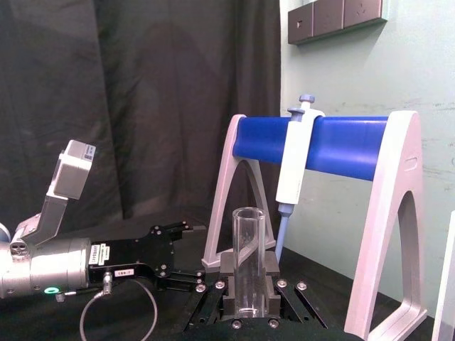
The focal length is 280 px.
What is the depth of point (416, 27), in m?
0.590
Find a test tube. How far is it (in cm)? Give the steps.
Position in the image: (249, 219)
Edge pixels: (234, 262), (264, 262)
Size in pixels = 264 - 234 = 30 px
Physical size ≈ 1.5 cm
Depth = focal length * physical size / size in pixels = 280 * 1.5 / 30 = 14.0 cm
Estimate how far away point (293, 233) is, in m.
0.972
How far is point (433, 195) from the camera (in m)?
0.617
